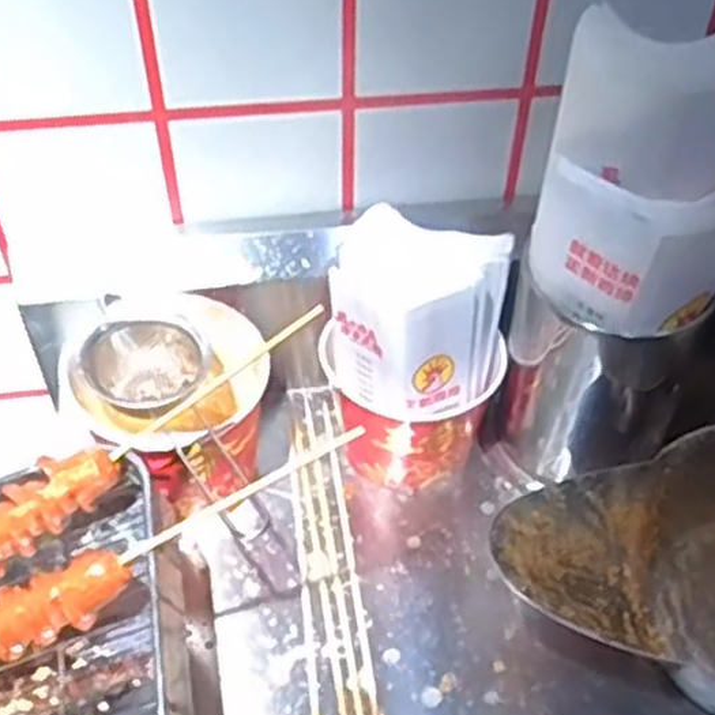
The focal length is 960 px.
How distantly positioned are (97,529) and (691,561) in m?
0.398

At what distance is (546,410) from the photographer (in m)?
0.708

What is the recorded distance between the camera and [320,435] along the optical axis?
0.730 m

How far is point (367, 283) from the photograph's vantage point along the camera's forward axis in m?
0.616

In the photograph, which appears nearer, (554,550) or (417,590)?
(554,550)

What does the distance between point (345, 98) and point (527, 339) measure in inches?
7.51

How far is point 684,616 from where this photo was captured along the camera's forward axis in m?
0.621

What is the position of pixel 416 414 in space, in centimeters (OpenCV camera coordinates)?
(3.9, 3.9, 63.9)

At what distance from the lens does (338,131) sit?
0.670 meters

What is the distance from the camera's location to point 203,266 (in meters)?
0.701

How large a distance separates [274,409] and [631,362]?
0.866 ft

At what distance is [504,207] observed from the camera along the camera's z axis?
28.81 inches

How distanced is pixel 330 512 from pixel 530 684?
186mm

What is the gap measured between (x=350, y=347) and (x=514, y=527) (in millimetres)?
164

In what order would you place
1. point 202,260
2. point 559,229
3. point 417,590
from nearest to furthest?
point 559,229, point 417,590, point 202,260

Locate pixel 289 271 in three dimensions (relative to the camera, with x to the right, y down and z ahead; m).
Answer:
(-0.046, -0.057, 0.688)

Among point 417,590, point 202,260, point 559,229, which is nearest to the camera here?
point 559,229

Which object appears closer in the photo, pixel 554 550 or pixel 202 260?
pixel 554 550

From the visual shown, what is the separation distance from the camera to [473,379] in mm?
658

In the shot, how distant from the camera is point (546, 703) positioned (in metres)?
0.577

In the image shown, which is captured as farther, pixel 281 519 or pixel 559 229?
pixel 281 519

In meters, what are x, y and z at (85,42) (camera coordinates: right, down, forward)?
(-0.158, -0.179, 0.610)

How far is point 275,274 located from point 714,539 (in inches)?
14.18
